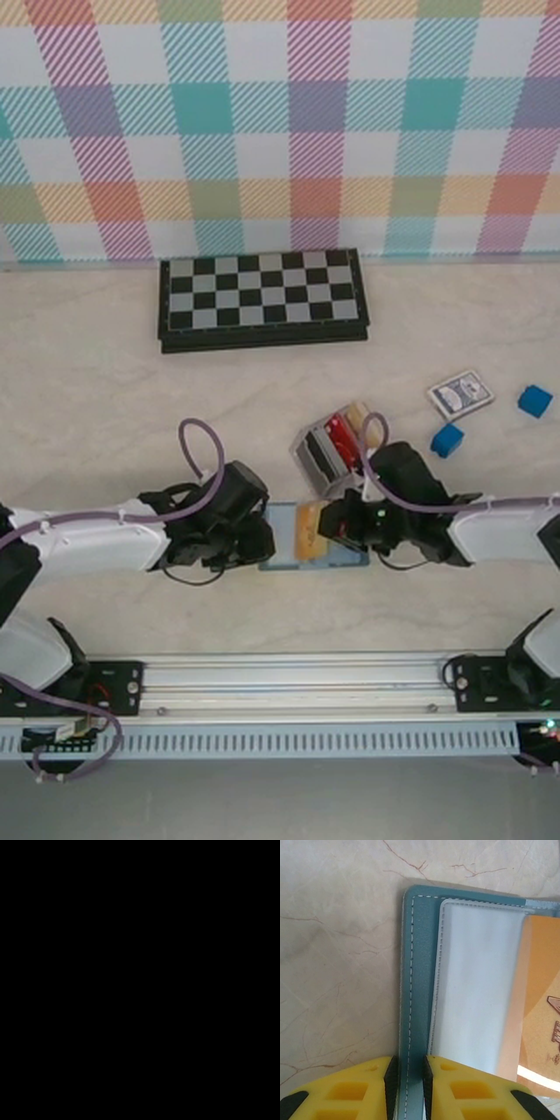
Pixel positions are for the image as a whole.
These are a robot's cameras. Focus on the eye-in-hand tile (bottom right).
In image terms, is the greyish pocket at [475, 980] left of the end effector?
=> no
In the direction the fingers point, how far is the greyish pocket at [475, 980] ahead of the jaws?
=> Approximately 0.7 in.
